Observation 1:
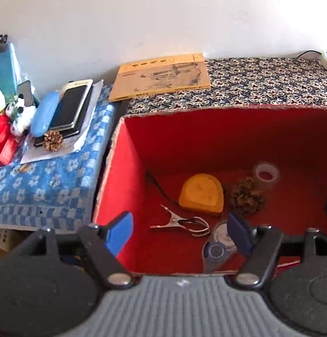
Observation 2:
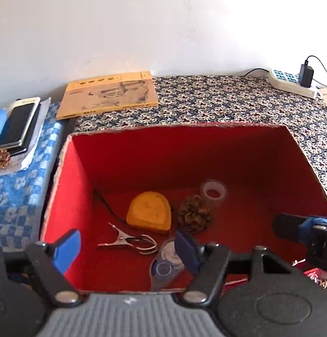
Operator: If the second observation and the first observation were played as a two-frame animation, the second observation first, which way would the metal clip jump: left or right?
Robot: Right
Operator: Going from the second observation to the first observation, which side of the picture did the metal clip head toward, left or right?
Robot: Right
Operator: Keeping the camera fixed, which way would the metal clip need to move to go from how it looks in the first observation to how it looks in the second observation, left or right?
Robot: Left
